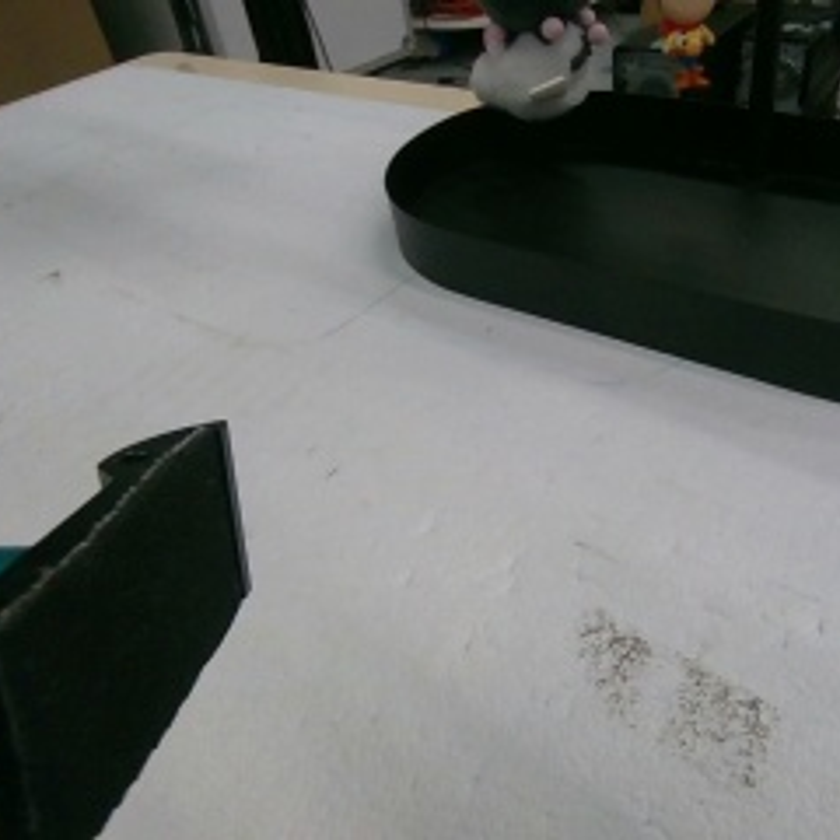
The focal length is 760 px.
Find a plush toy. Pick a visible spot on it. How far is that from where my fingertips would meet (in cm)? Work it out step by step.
Where the fingertips would meet: at (580, 463), depth ~ 11.2 cm
Plush toy: at (523, 43), depth ~ 36.0 cm
Forward = object depth - fingertip depth = 36.0 - 11.2 = 24.8 cm
Right of the fingertips ~ -0.7 cm
Down from the fingertips ~ -18.5 cm
Total distance = sqrt(forward**2 + right**2 + down**2) = sqrt(24.8**2 + (-0.7)**2 + (-18.5)**2) = 30.9 cm
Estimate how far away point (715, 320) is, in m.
0.252
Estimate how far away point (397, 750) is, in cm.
17.2
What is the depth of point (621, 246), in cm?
33.2
